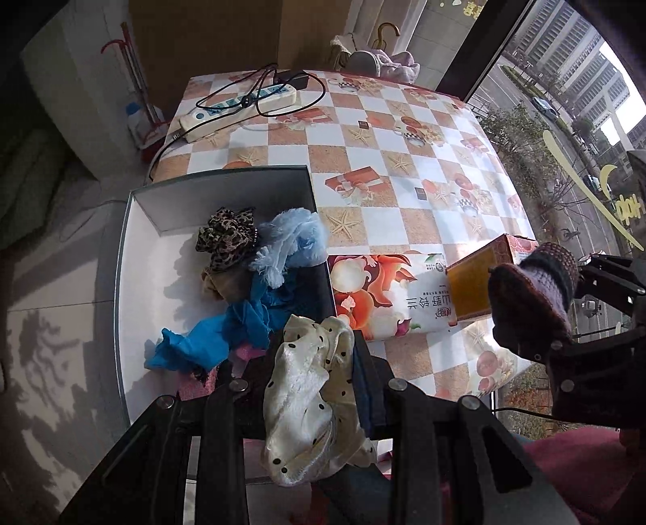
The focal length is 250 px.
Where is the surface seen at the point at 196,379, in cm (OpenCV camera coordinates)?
(-12.2, 10.6, 21.4)

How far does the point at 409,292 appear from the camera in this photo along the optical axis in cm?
25.5

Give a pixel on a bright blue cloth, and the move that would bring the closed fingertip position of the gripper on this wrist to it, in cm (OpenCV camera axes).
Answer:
[226, 330], offset (-9.0, 2.1, 10.3)

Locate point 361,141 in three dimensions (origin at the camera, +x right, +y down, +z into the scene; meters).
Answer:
(0.081, -0.243, 0.399)

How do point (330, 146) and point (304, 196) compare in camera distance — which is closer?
point (304, 196)

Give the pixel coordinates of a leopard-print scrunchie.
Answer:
(227,238)

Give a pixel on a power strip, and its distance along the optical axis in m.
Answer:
(226,117), 0.344 m

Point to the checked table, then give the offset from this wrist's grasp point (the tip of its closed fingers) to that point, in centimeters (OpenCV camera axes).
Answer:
(403, 141), offset (17.3, -30.1, 28.9)

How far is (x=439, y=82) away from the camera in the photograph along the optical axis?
2.033 ft

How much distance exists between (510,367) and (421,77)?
1.034 metres

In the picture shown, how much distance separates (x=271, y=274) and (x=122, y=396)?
180 mm

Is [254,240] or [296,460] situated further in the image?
[254,240]

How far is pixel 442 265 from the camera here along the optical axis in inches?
10.94

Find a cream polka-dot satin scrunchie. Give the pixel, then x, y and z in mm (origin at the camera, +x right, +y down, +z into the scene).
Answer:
(311, 396), at (-2, 45, 84)

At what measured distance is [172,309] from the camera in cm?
26.9

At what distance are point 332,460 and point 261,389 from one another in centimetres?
4.2

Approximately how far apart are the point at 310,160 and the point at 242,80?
30.6 centimetres

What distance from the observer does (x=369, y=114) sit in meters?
0.430

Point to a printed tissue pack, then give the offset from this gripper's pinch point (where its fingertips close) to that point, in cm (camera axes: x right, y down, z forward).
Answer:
(384, 294), offset (7.0, -1.5, 12.0)

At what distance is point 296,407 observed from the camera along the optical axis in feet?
0.257

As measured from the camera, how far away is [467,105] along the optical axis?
0.535 m

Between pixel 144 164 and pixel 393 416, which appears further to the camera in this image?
pixel 144 164

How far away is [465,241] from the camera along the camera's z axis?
1.223 feet
